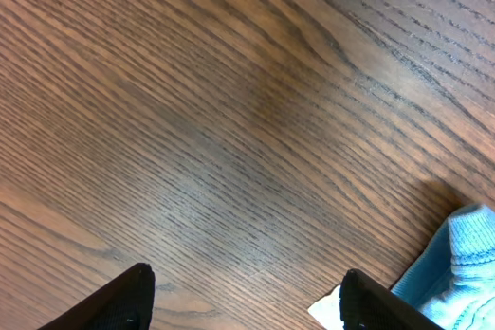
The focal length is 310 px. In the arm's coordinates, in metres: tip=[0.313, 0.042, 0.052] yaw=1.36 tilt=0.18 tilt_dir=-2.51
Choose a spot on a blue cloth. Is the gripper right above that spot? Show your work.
Blue cloth: at (477, 281)
Spot straight below the gripper: (264, 200)
Error right in the image ~ 0.092 m
Error up in the image ~ -0.021 m
Image right, in the arm's axes = (cos(yaw), sin(yaw)) = (cos(1.36), sin(1.36)) = (0.209, 0.978)
Image up, in the arm's axes = (-sin(yaw), cos(yaw)) = (-0.978, 0.209)
Move = error right * image right + error up * image up = 0.092 * (0.209, 0.978) + (-0.021) * (-0.978, 0.209) = (0.040, 0.086) m
Target = tip + move = (0.313, 0.042) + (0.040, 0.086) = (0.353, 0.128) m
Distance to move = sqrt(0.040**2 + 0.086**2) = 0.095 m
Lined up (within 0.02 m)? 0.095 >= 0.02, so no
